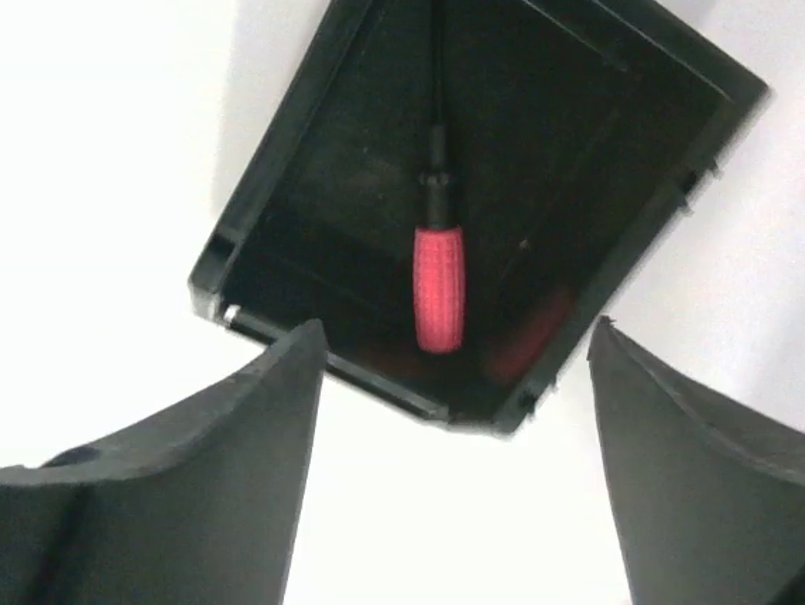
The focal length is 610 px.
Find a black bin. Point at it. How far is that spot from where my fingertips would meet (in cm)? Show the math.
Where the fingertips would meet: pixel (457, 335), depth ~ 14.9 cm
Black bin: pixel (270, 167), depth ~ 18.8 cm
Ahead = object depth - fingertip depth = 18.8 - 14.9 = 3.9 cm
Right of the fingertips ~ -5.8 cm
Down from the fingertips ~ -4.7 cm
Straight-line distance = sqrt(ahead**2 + right**2 + down**2) = sqrt(3.9**2 + (-5.8)**2 + (-4.7)**2) = 8.4 cm
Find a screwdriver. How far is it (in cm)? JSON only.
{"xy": [438, 287], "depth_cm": 25.1}
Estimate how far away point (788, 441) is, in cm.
8.0
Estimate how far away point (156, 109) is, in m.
0.24
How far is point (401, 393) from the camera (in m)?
0.25
